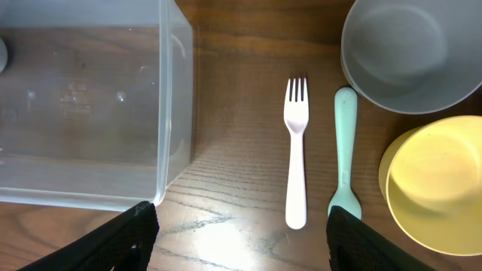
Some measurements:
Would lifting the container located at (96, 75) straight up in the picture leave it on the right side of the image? no
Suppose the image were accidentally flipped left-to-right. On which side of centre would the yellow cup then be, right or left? left
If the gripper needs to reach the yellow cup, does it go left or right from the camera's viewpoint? right
